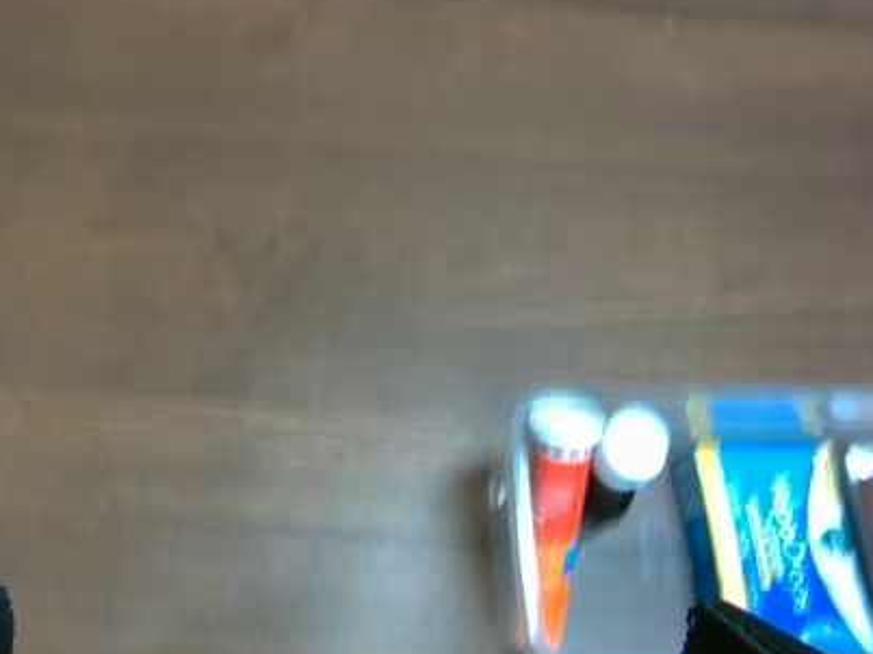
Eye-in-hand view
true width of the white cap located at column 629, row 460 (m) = 0.032
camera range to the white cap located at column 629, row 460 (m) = 0.326
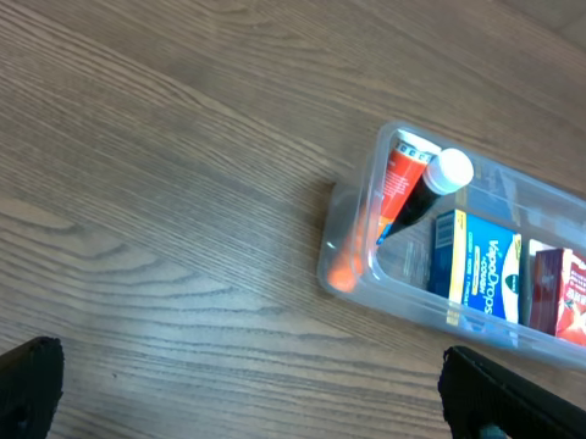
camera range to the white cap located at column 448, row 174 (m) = 0.290
